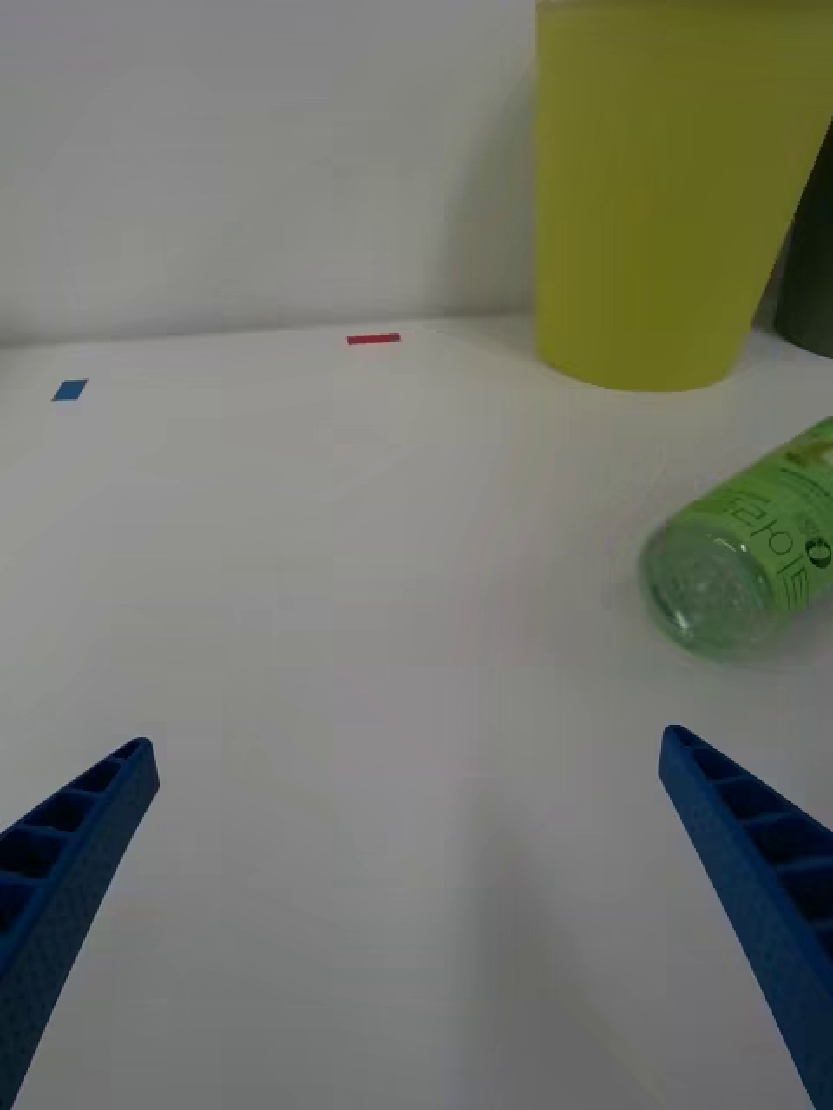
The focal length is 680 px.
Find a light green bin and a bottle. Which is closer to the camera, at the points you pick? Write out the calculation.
Light green bin: pixel (670, 191), depth: about 41.1 cm
Bottle: pixel (747, 564), depth: about 25.8 cm
Compare the depths: 25.8 < 41.1
Closer: bottle
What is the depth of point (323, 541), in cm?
36.3
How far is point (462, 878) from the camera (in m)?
0.221
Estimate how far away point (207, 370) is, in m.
0.542
